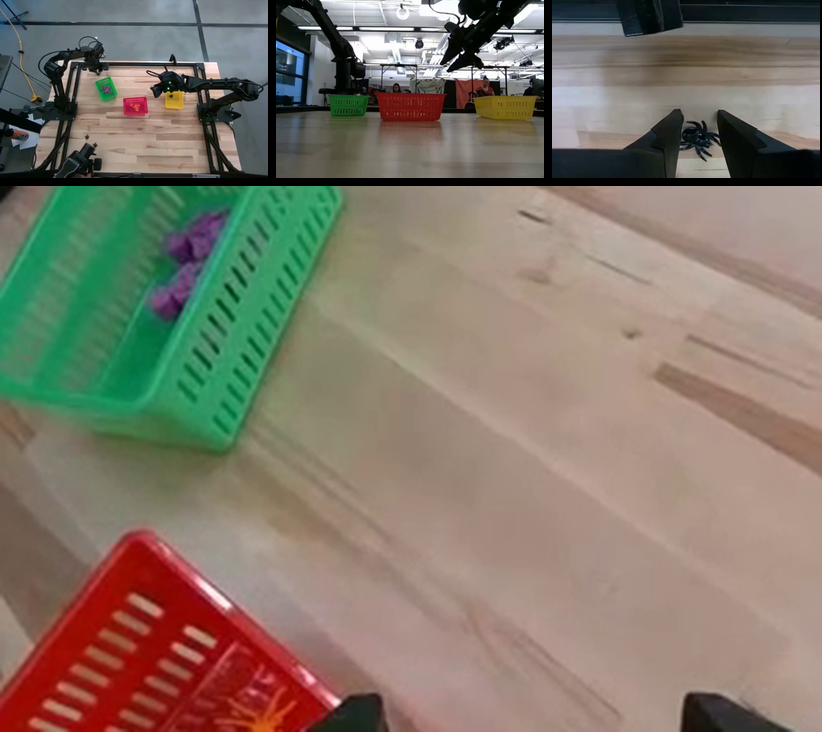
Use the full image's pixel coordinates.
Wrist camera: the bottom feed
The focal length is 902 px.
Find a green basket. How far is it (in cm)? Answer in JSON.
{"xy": [145, 251], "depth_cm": 39.7}
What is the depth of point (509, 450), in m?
0.31
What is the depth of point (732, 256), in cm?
30.0
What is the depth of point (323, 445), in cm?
34.0
